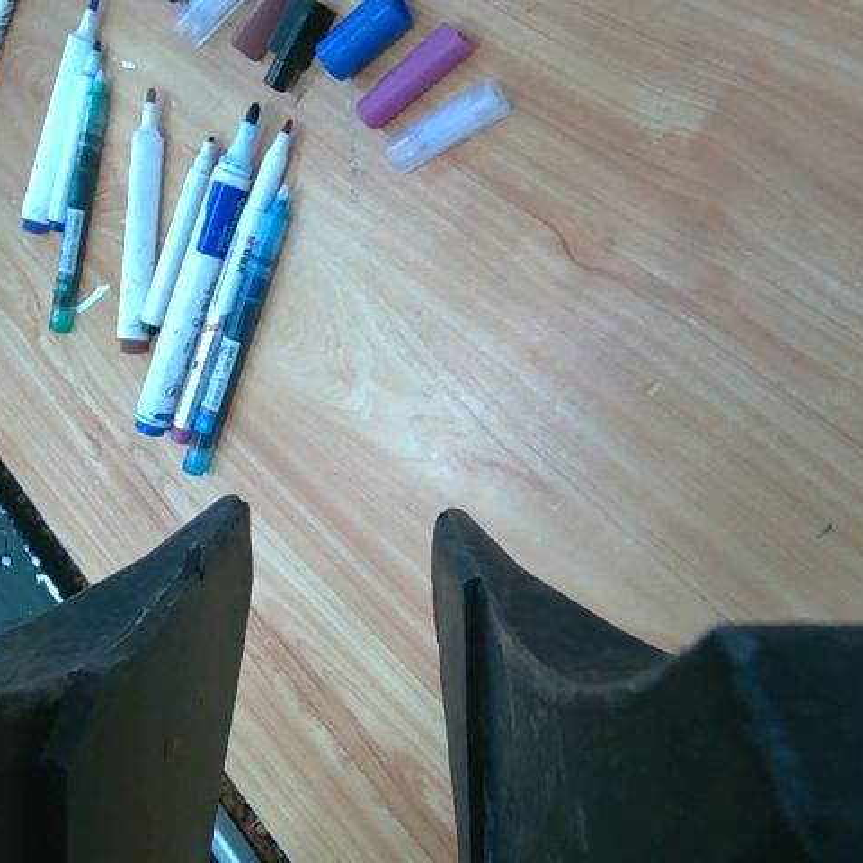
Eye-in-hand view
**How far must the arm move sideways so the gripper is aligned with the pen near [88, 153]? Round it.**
Left: 12 cm.

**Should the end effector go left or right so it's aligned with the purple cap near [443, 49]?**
Right.

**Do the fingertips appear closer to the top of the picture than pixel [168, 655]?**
Yes.

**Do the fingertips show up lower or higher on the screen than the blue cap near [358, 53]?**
Lower.

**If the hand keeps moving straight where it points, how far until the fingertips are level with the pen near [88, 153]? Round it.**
~24 cm.

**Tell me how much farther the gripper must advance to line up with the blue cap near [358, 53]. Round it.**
~18 cm.

